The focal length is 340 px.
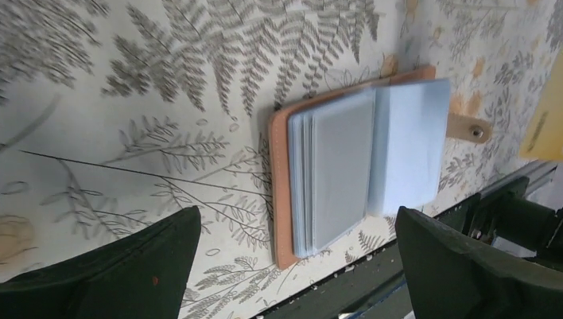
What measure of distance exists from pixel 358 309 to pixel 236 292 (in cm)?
15.3

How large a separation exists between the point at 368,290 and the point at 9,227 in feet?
0.90

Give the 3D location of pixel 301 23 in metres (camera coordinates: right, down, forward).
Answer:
(0.011, -0.068, 0.174)

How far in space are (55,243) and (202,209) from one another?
0.199 feet

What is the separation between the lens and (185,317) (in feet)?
0.61

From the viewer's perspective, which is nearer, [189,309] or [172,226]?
[172,226]

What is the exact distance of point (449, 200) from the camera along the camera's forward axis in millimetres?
365

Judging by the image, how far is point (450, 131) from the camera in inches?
11.13

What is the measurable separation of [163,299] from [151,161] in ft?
0.20

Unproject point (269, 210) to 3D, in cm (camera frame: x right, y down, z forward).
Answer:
(-0.7, 3.0, 20.0)

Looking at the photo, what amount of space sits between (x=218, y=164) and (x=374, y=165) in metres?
0.11

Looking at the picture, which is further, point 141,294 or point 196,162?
point 196,162

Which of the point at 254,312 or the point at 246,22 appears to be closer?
the point at 246,22

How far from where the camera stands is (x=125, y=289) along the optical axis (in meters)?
0.09

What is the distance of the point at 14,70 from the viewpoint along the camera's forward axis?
0.11 m

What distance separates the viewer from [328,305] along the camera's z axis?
27.3 cm

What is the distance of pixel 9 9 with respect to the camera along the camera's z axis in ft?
0.36

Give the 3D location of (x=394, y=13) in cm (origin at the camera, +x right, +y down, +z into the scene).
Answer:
(7.1, -9.2, 21.4)

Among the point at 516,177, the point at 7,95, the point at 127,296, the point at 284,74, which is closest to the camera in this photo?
the point at 127,296

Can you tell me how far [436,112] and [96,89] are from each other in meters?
0.20

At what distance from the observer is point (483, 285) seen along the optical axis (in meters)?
0.07

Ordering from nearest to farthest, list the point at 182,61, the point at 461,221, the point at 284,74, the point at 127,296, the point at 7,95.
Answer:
1. the point at 127,296
2. the point at 7,95
3. the point at 182,61
4. the point at 284,74
5. the point at 461,221

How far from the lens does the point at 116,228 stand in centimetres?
14.8
